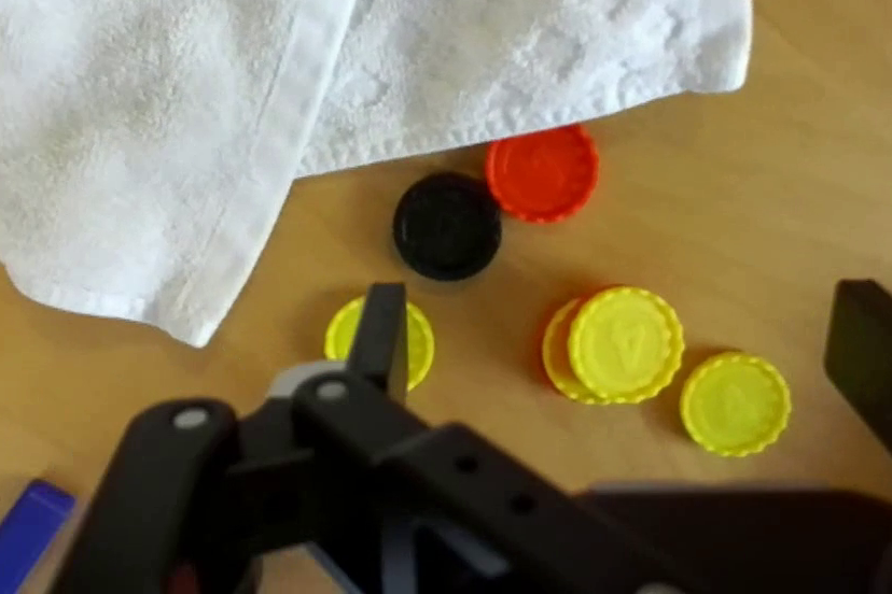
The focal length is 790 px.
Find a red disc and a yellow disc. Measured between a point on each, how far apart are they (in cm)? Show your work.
Red disc: at (542, 175), depth: about 22.4 cm
Yellow disc: at (736, 404), depth: about 23.4 cm
Difference across the image: about 8.9 cm
Depth difference = 23.4 - 22.4 = 1.0 cm
Distance = sqrt(difference across the image^2 + depth difference^2) = sqrt(8.9^2 + 1.0^2) = 9.0 cm
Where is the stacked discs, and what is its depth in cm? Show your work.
Pixel: (627, 342)
Edges: (541, 345), (684, 345)
Span in the image = 684 - 541 = 143 px
Actual span: about 3.9 cm
Depth = focal length * actual span / span in the image = 790 * 3.9 / 143 = 21.5 cm
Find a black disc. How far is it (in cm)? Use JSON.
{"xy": [446, 227], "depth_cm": 22.7}
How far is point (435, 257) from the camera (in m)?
0.228
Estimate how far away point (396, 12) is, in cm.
21.6
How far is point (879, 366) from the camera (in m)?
0.140
